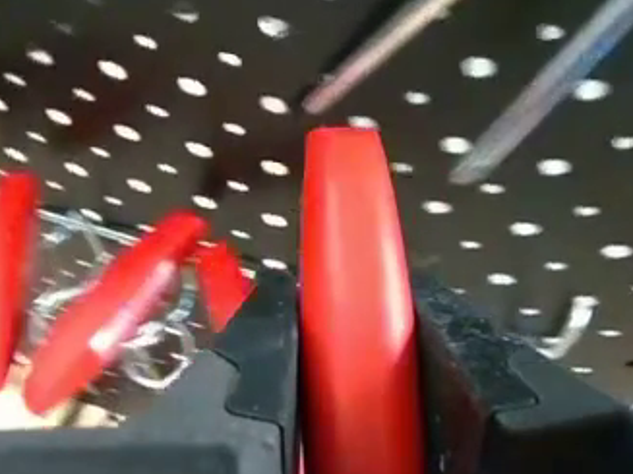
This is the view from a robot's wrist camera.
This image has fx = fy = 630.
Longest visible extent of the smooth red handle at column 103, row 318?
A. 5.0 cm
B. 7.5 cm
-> B
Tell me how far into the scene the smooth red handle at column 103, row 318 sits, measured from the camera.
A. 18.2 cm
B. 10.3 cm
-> A
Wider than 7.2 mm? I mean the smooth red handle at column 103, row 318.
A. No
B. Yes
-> B
